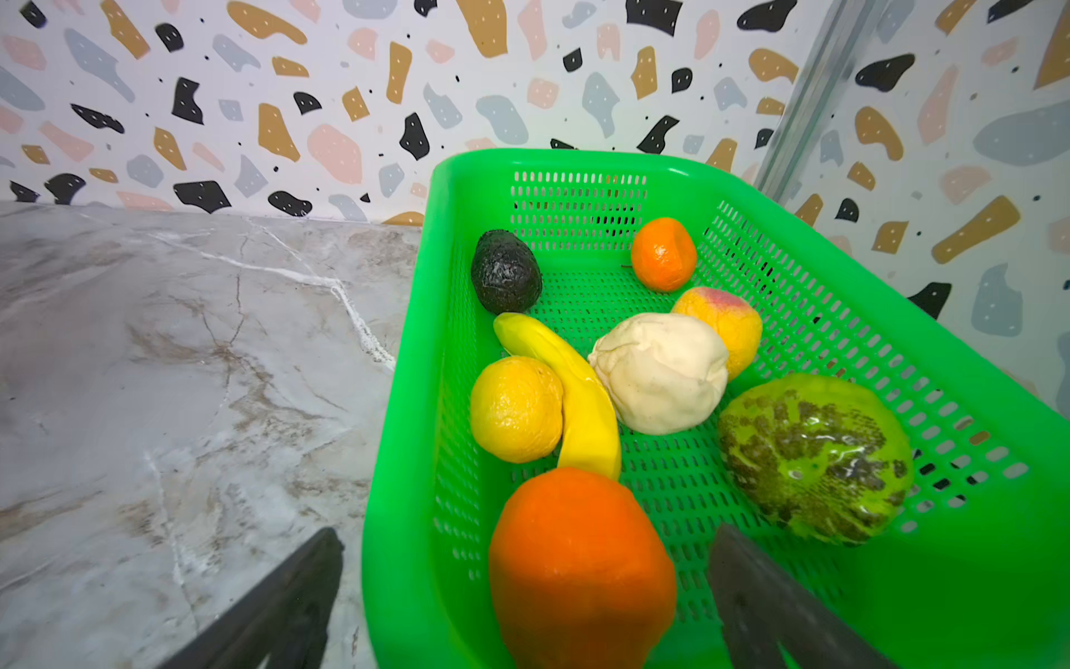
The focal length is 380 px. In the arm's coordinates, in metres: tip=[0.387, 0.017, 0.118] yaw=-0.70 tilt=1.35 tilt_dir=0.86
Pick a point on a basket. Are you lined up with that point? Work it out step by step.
Basket: at (393, 406)
Where the gripper would land, going straight down: (514, 607)
Gap right in the picture ~ -0.045 m
Gap up in the picture ~ 0.046 m
Picture right, in the arm's axes = (cos(yaw), sin(yaw)) = (cos(-0.70), sin(-0.70)) = (0.765, -0.644)
Picture up, in the arm's axes = (-sin(yaw), cos(yaw)) = (0.644, 0.765)
Move = gap right * picture right + gap up * picture up = -0.045 * (0.765, -0.644) + 0.046 * (0.644, 0.765) = (-0.005, 0.064) m
Target = tip + move = (0.387, 0.017) + (-0.005, 0.064) = (0.382, 0.081) m
Distance to move = sqrt((-0.005)**2 + 0.064**2) = 0.064 m
Lined up (within 0.02 m)? 0.064 >= 0.02, so no
